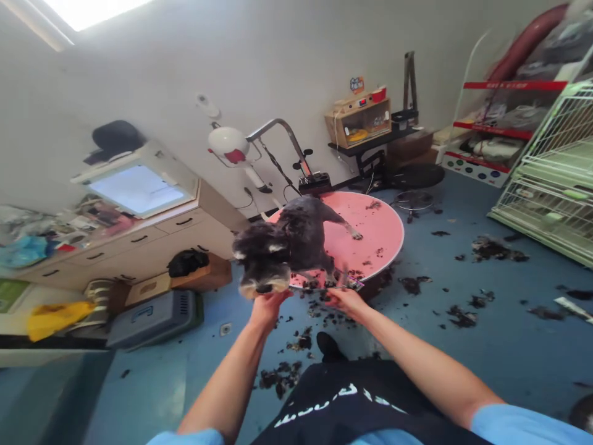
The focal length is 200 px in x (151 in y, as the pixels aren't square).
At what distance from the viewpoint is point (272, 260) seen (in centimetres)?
36.5

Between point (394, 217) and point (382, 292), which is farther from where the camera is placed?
point (382, 292)

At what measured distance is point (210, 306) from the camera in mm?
1806

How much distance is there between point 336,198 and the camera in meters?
1.070

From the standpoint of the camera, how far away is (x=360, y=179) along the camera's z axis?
78.01 inches

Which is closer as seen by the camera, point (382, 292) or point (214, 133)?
point (214, 133)

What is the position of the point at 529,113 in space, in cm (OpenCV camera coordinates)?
(143.1, -88.6, 116.9)

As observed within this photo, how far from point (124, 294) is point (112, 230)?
1.052 meters

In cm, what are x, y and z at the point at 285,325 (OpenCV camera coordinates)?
(-7.4, 99.1, 141.0)

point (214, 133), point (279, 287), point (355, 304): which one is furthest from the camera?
point (214, 133)

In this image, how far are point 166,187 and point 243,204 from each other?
2.368 feet

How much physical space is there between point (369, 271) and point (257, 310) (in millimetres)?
469

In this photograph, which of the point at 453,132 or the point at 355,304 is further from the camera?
the point at 453,132

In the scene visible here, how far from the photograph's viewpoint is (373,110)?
1.398 meters

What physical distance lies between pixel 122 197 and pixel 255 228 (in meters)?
2.027

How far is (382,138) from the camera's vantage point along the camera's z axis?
60.70 inches

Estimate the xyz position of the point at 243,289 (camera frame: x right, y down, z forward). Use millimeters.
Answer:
(-91, 155, 344)

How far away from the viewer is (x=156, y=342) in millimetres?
1730

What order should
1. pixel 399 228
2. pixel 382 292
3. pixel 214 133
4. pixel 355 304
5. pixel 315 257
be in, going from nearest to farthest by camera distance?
pixel 355 304, pixel 315 257, pixel 399 228, pixel 214 133, pixel 382 292

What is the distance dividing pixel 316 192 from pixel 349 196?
19.0cm

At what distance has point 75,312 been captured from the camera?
196.4 centimetres

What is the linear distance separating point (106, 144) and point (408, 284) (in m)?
2.385

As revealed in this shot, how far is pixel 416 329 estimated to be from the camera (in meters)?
1.132
